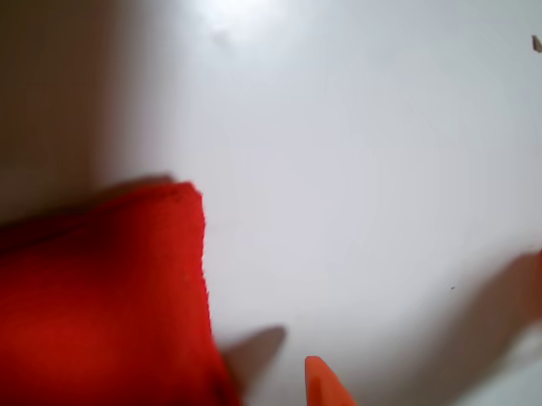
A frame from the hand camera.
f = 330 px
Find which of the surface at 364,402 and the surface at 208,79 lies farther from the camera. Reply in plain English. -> Comparing the surface at 364,402 with the surface at 208,79, the object at greater depth is the surface at 364,402.
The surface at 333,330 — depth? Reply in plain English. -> The surface at 333,330 appears at a camera distance of 13.8 cm.
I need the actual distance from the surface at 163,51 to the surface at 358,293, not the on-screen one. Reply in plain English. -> Measured in 3D, the distance from the surface at 163,51 to the surface at 358,293 is 10.8 cm.
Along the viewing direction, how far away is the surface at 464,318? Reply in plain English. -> From the viewpoint of this photo, the surface at 464,318 is 16.6 cm away.
